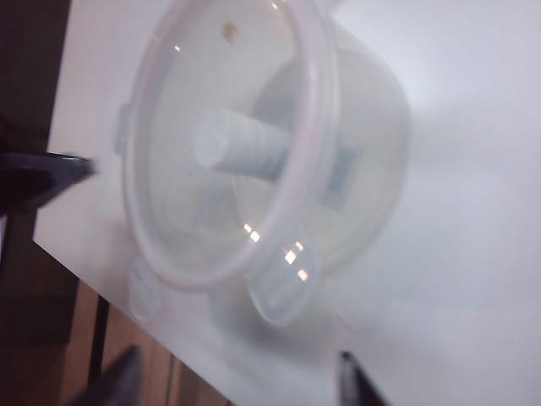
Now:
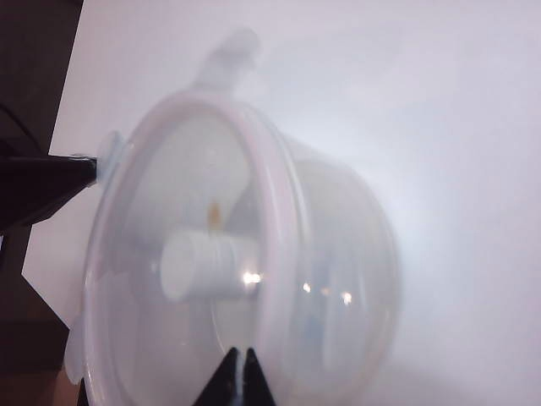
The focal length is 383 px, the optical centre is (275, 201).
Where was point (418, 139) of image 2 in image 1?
[414, 77]
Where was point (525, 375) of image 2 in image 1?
[504, 267]
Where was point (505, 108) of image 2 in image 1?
[490, 43]
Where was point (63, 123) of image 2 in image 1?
[66, 94]
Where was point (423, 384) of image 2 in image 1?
[418, 285]
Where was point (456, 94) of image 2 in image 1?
[448, 34]
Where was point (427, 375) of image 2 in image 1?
[421, 277]
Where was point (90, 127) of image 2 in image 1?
[95, 95]
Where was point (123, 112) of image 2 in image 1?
[129, 78]
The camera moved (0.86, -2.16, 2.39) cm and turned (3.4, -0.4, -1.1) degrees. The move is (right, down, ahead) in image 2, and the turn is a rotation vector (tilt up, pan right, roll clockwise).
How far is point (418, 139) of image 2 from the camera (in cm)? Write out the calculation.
Same point in image 1: (414, 77)
Lens distortion: small
Without the rotation = (414, 77) rotated by (-3.4, 0.4, 1.1) degrees = (417, 104)
Shift in y = 104 - 139 = -35 px
Pixels from centre = 104 - 201 = -97 px
Depth = (focal length * move down - pixels from centre * move ahead) / shift = (383 * (-2.16) - (-97) * 2.39) / (-35) = (-827.28 - (-231.83)) / (-35) = -595.45 / (-35) = 17.0 cm
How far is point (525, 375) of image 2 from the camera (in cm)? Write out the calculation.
Same point in image 1: (504, 267)
Lens distortion: small
Without the rotation = (504, 267) rotated by (-3.4, 0.4, 1.1) degrees = (509, 296)
Shift in y = 296 - 375 = -79 px
Pixels from centre = 296 - 201 = 95 px
Depth = (focal length * move down - pixels from centre * move ahead) / shift = (383 * (-2.16) - 95 * 2.39) / (-79) = (-827.28 - 227.05) / (-79) = -1054.33 / (-79) = 13.3 cm
